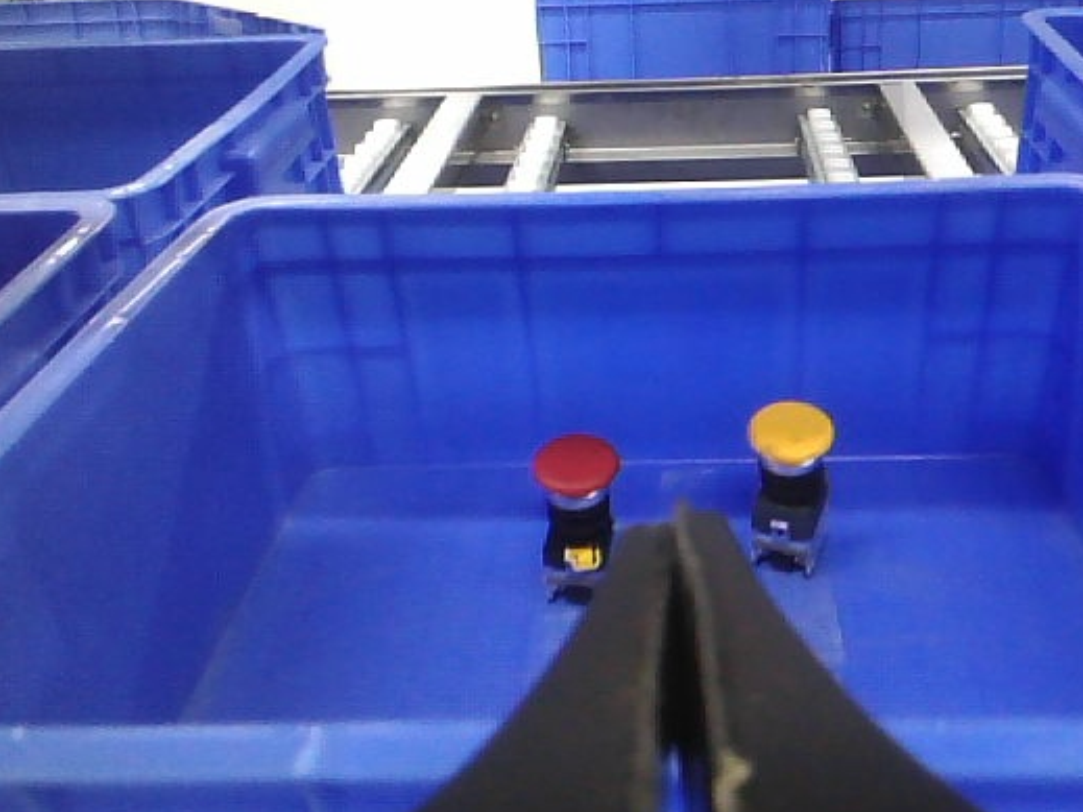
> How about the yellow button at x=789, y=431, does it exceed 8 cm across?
no
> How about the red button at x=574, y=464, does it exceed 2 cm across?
yes
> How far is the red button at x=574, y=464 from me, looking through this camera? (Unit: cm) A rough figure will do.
44 cm.
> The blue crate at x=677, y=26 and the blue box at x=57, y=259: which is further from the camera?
The blue crate is further away.
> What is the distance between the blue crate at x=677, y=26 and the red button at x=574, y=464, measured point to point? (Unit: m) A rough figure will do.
Straight line: 1.08 m.
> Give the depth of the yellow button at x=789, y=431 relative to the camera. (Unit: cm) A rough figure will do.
It's roughly 45 cm from the lens.
